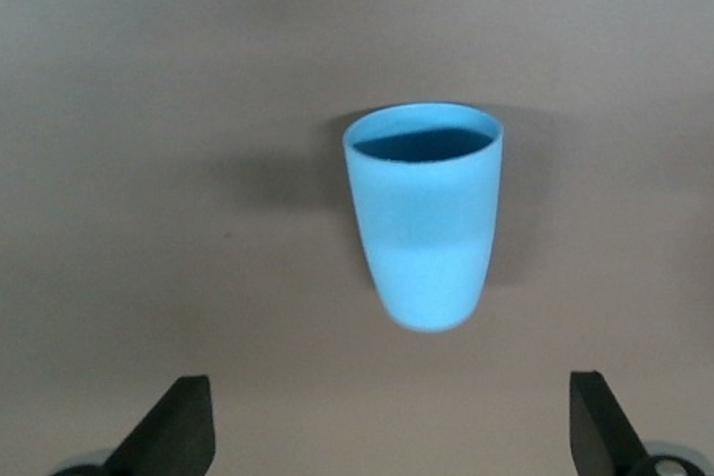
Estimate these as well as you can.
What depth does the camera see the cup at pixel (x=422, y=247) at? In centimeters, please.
Approximately 28.6 cm.
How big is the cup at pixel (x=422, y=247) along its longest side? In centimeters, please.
Approximately 11.9 cm.
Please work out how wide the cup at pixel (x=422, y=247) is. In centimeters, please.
Approximately 6.9 cm.
